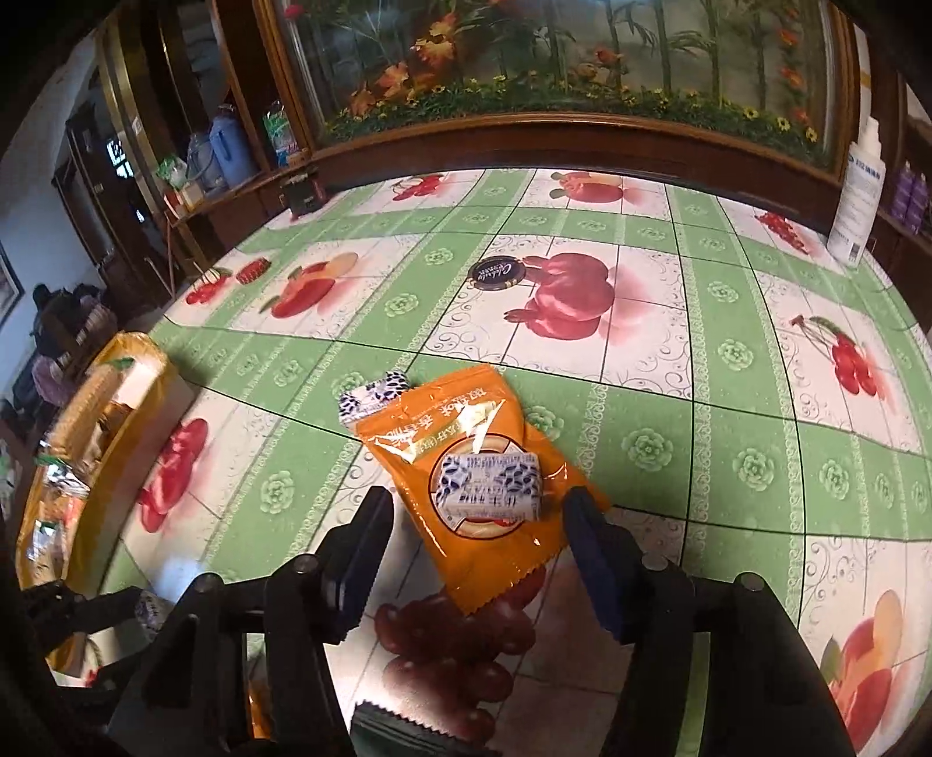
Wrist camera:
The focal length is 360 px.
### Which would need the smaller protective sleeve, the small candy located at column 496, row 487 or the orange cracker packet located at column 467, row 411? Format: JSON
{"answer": "the small candy"}

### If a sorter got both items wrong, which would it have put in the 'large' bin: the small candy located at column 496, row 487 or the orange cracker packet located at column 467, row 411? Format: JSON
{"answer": "the small candy"}

